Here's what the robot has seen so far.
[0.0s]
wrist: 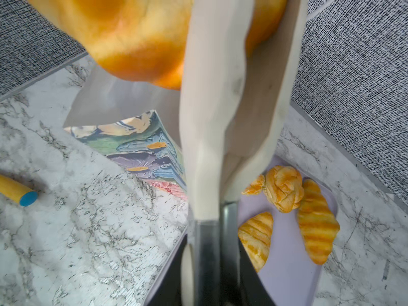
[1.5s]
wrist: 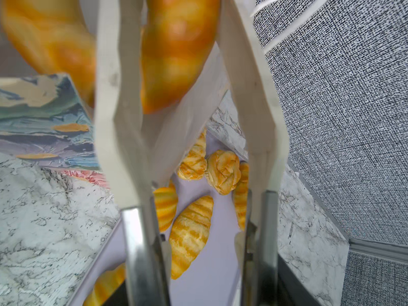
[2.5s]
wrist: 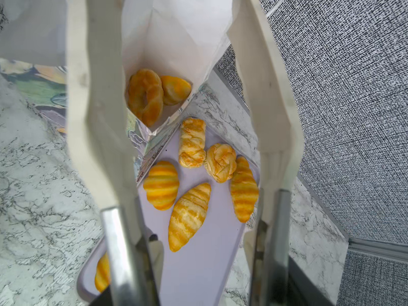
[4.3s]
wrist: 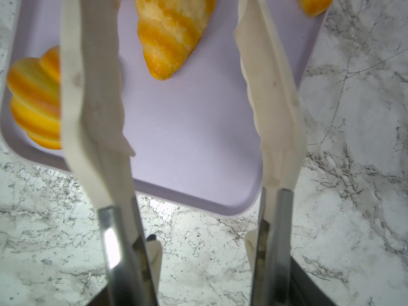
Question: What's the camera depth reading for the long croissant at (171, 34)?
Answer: 5.7 in

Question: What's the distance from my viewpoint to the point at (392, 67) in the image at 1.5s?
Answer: 11.2 in

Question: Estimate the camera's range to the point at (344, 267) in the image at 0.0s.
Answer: 13.8 in

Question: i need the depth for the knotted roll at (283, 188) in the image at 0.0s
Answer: 13.4 in

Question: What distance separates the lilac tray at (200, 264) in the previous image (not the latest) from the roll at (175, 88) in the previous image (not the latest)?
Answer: 13.6 in

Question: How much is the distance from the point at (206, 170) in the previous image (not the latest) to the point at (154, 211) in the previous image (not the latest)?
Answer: 5.7 in

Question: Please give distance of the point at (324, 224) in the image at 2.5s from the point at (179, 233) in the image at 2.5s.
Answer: 20.6 in

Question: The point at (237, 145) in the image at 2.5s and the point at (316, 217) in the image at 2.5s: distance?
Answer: 14.6 in

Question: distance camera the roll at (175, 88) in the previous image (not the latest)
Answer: 12.8 in

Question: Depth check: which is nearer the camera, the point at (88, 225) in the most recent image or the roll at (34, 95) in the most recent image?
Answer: the roll at (34, 95) in the most recent image

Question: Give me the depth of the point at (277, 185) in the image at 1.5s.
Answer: 2.6 in

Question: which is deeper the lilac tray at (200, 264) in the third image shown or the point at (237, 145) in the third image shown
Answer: the point at (237, 145) in the third image shown

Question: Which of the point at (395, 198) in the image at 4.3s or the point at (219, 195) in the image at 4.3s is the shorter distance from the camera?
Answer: the point at (219, 195) in the image at 4.3s

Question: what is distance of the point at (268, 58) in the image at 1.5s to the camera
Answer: 15.7 in

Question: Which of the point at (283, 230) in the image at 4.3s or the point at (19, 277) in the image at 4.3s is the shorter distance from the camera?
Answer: the point at (283, 230) in the image at 4.3s

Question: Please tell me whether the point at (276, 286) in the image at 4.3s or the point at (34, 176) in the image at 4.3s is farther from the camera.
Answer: the point at (34, 176) in the image at 4.3s

